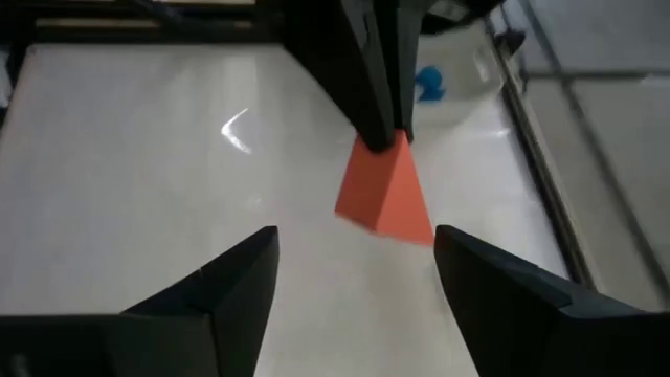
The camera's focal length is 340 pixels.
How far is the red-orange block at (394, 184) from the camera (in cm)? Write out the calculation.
True size ~ 3.8 cm
Opposite edges: (381, 235), (407, 138)
Size in pixels = sqrt((407 - 381)**2 + (235 - 138)**2) = 100 px
Distance from the camera = focal length * true size / size in pixels = 340 * 3.8 / 100 = 12.9 cm
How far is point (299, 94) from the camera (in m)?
0.506
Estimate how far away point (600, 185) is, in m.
1.536
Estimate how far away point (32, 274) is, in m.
0.369
